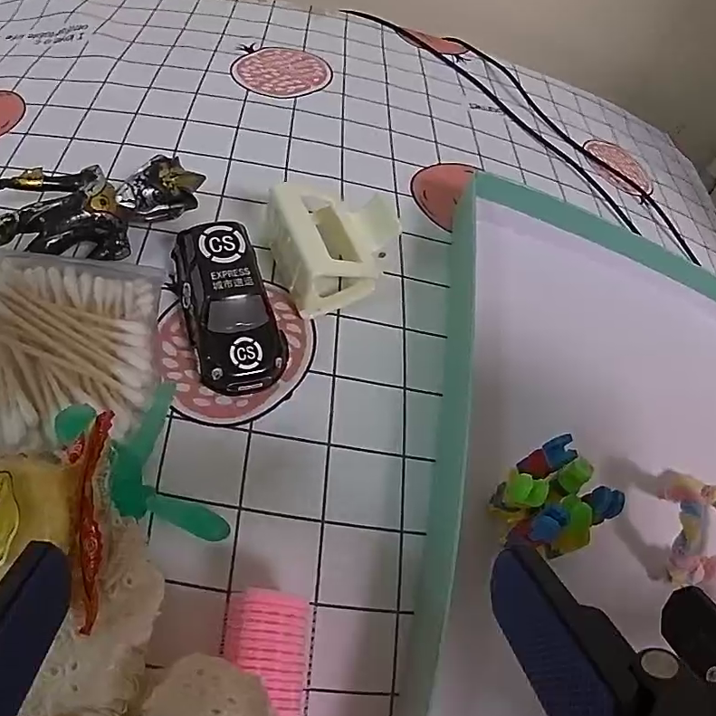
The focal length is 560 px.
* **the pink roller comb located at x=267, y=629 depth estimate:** 14.5 cm.
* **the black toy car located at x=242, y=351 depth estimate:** 19.3 cm.
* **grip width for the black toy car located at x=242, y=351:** 3.1 cm.
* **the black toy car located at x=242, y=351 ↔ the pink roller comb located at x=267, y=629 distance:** 9.4 cm.
